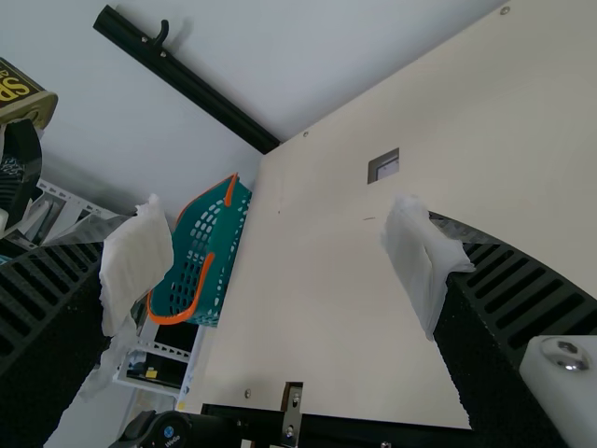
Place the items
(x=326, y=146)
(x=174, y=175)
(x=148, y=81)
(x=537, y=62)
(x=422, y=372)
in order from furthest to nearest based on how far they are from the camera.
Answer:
1. (x=174, y=175)
2. (x=148, y=81)
3. (x=326, y=146)
4. (x=537, y=62)
5. (x=422, y=372)

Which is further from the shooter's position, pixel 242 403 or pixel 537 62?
pixel 242 403

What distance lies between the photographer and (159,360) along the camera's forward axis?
4.679 ft

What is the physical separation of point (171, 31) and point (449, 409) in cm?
82.2

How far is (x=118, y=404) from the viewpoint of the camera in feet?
8.091

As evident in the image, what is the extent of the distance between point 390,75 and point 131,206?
3.584ft

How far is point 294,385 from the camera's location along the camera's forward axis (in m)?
0.531

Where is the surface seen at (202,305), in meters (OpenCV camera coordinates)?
(-0.205, 0.173, 0.777)

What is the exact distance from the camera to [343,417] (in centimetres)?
44.8

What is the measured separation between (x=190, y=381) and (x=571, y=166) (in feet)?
4.025

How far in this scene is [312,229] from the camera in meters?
0.670

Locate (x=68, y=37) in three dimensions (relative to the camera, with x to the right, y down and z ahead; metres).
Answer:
(-0.517, -0.417, 0.812)

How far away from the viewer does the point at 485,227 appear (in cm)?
42.6

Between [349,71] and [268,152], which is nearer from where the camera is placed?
[349,71]

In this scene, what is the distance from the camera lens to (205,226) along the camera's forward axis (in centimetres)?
107.5

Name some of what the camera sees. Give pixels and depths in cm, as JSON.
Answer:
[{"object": "basket", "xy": [222, 243], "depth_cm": 81.6}]

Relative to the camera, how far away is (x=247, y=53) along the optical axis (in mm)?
775

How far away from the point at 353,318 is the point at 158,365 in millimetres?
1185
